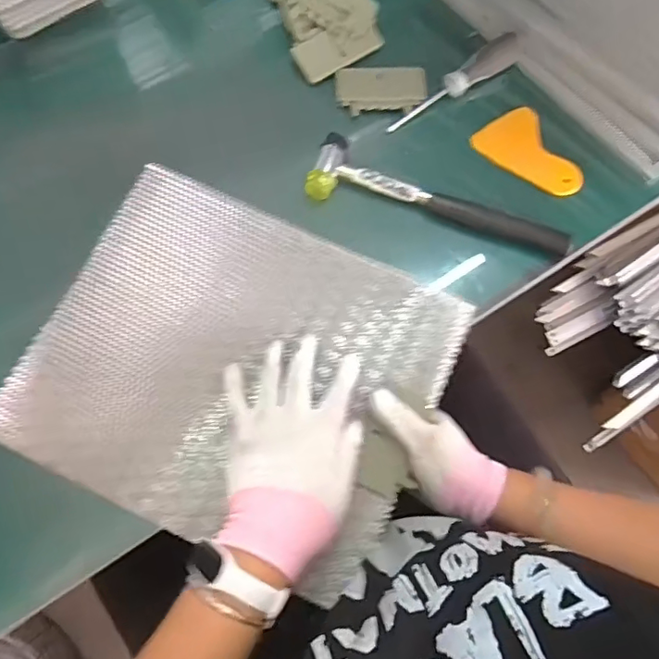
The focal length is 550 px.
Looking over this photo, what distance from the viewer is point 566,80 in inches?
21.37

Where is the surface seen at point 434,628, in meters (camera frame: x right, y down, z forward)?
(0.056, 0.160, 0.292)

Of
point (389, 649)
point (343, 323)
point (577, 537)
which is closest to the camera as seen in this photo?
point (389, 649)

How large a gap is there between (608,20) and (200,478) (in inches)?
20.71

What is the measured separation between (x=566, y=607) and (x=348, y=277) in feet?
1.007

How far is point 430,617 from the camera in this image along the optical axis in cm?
29.8

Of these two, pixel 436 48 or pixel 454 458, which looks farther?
pixel 436 48

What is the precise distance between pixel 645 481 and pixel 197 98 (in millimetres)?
1058

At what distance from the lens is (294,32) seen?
55.3 centimetres

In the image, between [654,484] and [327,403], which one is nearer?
[327,403]

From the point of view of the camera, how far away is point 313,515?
1.294ft

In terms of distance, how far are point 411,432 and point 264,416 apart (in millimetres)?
117

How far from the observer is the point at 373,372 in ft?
1.528

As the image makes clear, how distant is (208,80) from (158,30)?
8.2 cm

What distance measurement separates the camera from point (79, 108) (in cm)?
67.7

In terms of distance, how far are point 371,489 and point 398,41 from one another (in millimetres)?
548

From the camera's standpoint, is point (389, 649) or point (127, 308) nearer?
point (389, 649)

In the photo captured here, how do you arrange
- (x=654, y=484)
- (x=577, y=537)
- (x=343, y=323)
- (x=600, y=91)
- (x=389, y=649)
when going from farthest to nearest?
(x=654, y=484) > (x=600, y=91) > (x=343, y=323) > (x=577, y=537) > (x=389, y=649)

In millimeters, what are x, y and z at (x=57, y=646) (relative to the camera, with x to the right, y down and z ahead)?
(-478, 558, 963)

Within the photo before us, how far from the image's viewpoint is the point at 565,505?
0.419 m

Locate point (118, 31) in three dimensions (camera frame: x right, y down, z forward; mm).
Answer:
(-251, -355, 650)

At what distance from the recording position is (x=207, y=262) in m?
0.504

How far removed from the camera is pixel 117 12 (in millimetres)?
636
